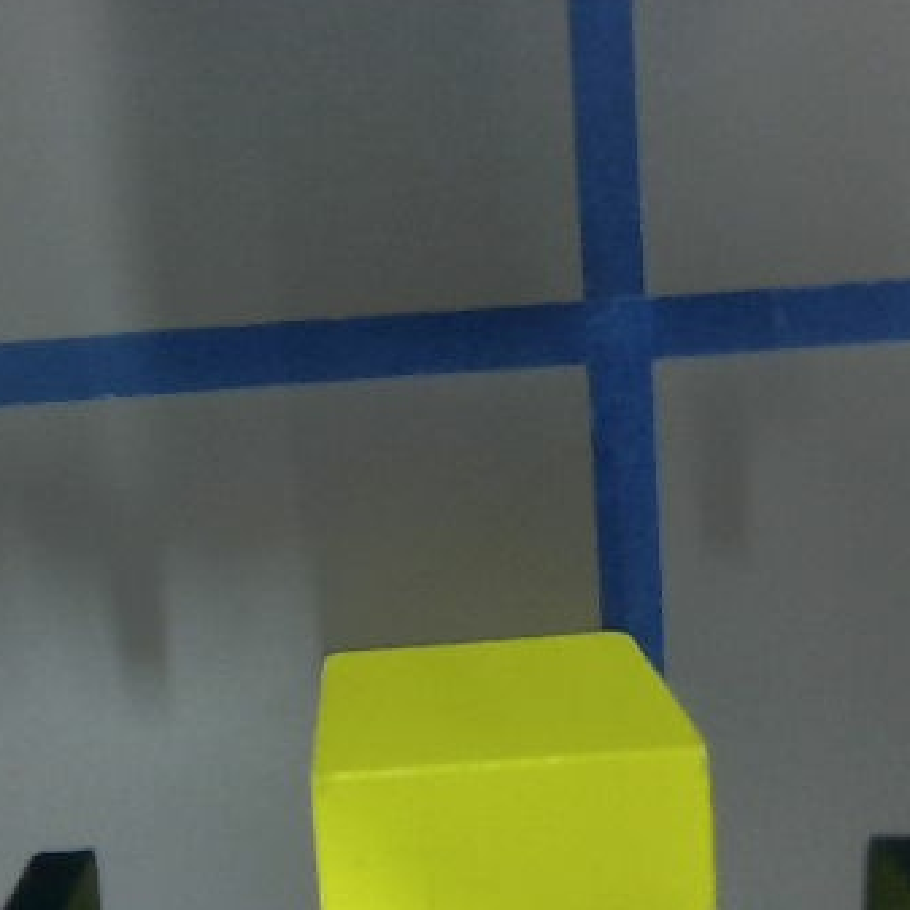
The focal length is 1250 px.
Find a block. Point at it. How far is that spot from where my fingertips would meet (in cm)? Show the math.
Where the fingertips would meet: at (474, 872), depth ≈ 16.0 cm
Block: at (511, 795), depth ≈ 15.5 cm
Forward = object depth − fingertip depth = 15.5 − 16.0 = -0.5 cm
Right of the fingertips ≈ 0.4 cm
Down from the fingertips ≈ -1.1 cm
Distance = √(forward² + right² + down²) = √((-0.5)² + 0.4² + (-1.1)²) = 1.3 cm
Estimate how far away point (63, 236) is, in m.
0.194
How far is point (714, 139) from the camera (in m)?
0.195
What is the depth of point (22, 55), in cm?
19.1
